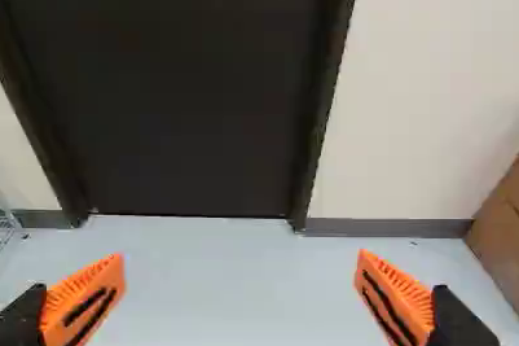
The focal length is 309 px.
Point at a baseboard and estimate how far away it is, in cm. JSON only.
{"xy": [392, 230], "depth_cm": 134.4}
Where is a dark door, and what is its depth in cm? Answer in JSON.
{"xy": [157, 47], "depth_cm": 98.1}
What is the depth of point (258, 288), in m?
1.19
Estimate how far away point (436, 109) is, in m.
1.02
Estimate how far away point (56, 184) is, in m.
1.19
